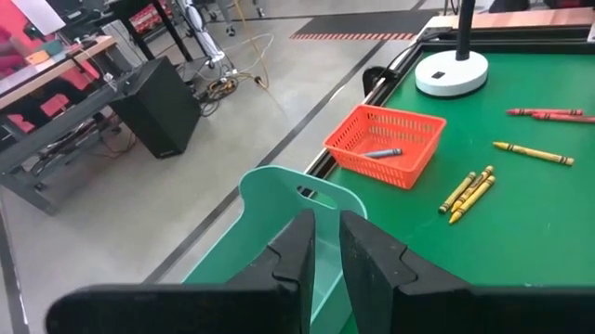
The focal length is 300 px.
**Would the claim 'the grey-blue crayon at pixel column 383, row 153 sits to the left of the yellow crayon at pixel column 486, row 185 from the camera's view' be a mistake?**
no

**To slide the yellow-gold crayon at pixel column 469, row 177 toward the centre of the photo, which side of it should I push, right or left?**
right

**In the horizontal range covered by the grey-blue crayon at pixel column 383, row 153 and the yellow crayon at pixel column 486, row 185, is the yellow crayon at pixel column 486, row 185 at the left or right end?**
right

**If the gripper is at the image centre, which way, right or left, must it move in the image to get away from the yellow-gold crayon at pixel column 469, row 177?**
left

